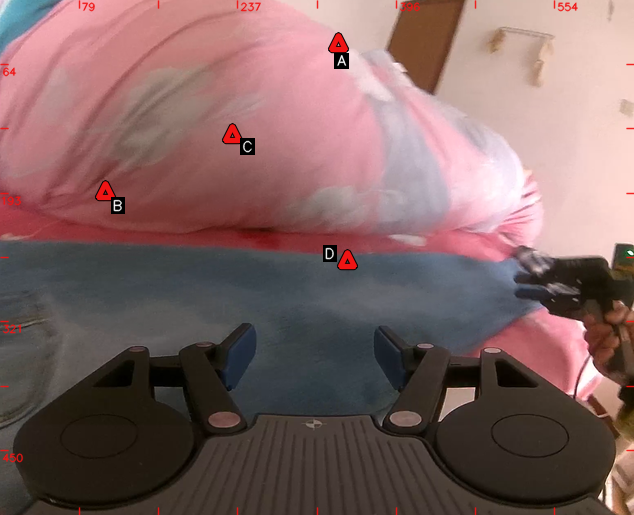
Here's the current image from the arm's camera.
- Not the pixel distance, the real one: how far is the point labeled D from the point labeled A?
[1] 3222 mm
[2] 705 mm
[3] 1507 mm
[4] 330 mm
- [4] 330 mm
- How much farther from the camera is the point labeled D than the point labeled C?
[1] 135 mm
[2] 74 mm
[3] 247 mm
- [2] 74 mm
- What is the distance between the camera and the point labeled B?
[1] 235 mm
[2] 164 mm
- [1] 235 mm
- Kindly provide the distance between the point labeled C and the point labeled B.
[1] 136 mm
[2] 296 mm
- [1] 136 mm
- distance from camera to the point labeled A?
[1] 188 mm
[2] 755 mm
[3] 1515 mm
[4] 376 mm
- [4] 376 mm
